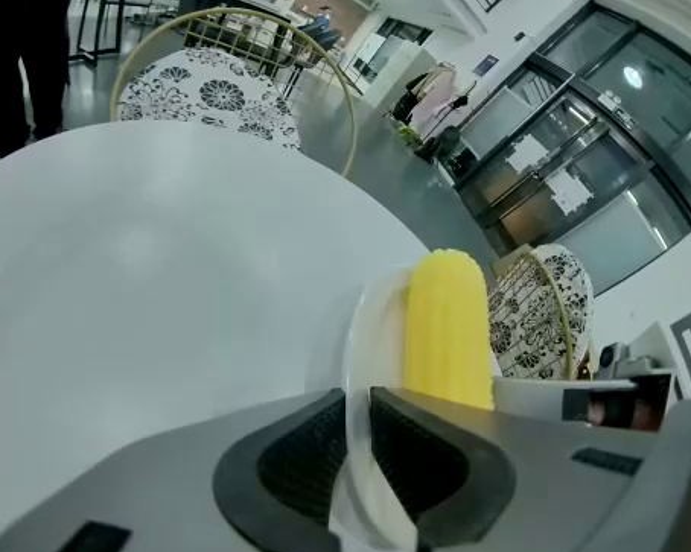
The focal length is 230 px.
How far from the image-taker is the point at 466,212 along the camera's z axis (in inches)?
122.83

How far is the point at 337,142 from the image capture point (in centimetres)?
208.6

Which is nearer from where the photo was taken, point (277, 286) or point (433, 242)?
point (277, 286)

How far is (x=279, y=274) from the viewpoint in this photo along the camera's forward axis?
14.7 cm

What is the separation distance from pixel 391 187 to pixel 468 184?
196.2cm

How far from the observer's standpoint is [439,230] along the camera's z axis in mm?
2280

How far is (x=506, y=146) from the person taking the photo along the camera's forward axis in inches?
110.65

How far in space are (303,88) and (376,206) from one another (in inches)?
125.50

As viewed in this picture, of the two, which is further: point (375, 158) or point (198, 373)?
point (375, 158)

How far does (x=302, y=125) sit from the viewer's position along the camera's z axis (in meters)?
1.927

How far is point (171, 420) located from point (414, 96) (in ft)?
15.241

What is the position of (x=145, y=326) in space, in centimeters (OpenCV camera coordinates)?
(-9.7, 2.4, 9.1)

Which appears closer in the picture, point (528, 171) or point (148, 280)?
point (148, 280)

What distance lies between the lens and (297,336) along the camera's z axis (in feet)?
0.437

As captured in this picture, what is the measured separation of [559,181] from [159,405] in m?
3.892

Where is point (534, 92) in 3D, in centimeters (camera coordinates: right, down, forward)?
(290.5, -290.0, 233.5)

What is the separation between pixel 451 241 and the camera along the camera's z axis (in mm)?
2312

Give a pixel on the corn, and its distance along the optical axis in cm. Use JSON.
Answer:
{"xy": [448, 327], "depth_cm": 12.0}
